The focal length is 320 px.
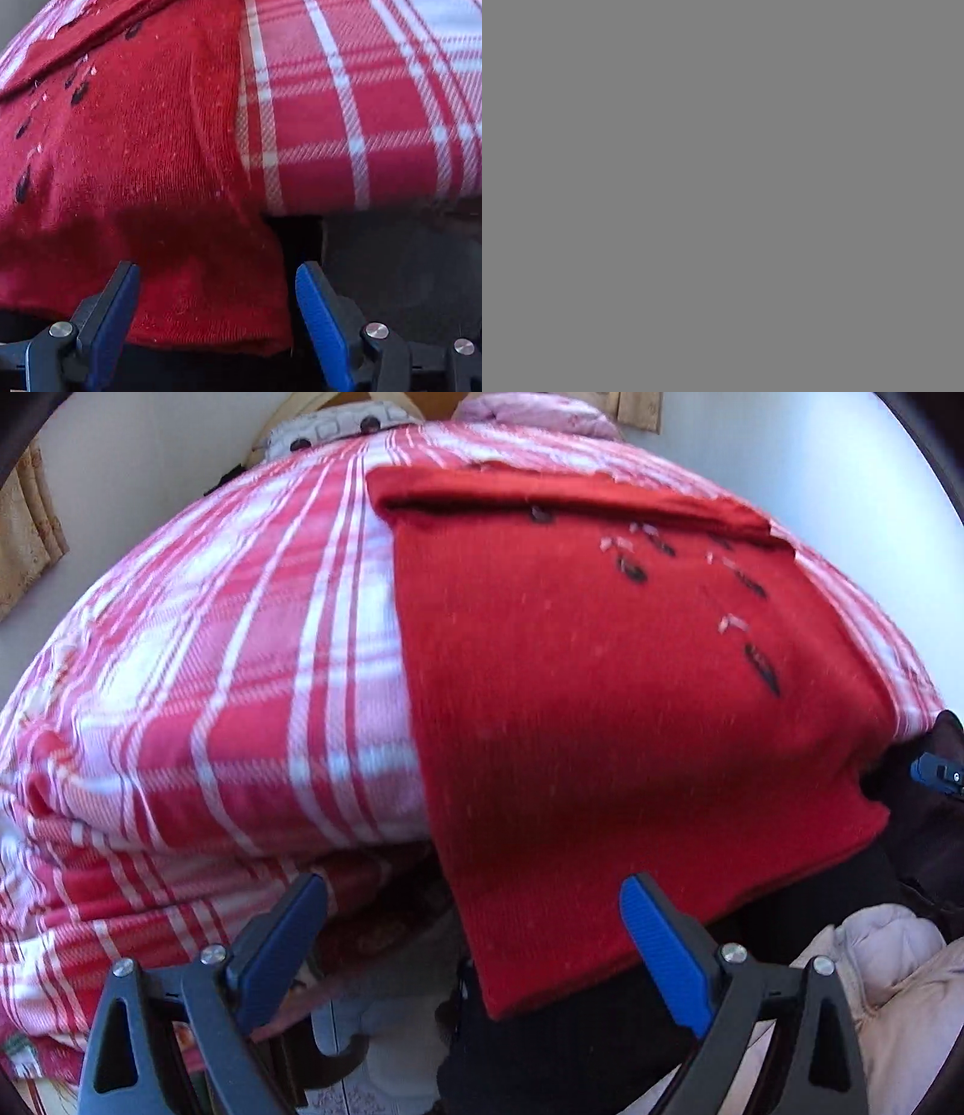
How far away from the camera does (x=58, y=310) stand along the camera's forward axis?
226 mm

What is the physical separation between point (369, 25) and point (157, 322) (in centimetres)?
21.9

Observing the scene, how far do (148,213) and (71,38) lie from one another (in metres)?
0.308

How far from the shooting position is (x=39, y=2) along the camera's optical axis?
66.63 inches

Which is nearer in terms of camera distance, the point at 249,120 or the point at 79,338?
the point at 79,338

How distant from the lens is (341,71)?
0.152m

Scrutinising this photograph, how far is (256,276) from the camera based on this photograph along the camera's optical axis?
6.80 inches

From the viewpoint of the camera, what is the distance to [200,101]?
0.166 m

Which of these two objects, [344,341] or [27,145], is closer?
[344,341]

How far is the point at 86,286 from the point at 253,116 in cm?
17.8

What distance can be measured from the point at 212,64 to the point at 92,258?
0.154 metres

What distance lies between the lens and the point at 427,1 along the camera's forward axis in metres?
0.148

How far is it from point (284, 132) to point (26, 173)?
21.1cm

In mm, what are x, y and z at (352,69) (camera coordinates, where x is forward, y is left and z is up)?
(150, -59, 65)

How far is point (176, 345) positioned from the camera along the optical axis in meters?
0.171

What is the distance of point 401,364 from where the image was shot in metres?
0.060

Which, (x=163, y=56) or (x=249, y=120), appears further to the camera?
(x=163, y=56)

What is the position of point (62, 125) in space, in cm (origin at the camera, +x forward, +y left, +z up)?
(21.8, 14.0, 5.5)

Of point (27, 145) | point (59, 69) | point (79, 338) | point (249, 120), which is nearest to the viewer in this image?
point (79, 338)

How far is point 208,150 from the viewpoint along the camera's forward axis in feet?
0.508

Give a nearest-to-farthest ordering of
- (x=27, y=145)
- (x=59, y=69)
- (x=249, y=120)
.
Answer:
(x=249, y=120) → (x=27, y=145) → (x=59, y=69)

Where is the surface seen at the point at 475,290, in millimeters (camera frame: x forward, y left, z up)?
(529, -514, -209)

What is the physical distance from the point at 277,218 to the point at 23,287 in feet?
0.812
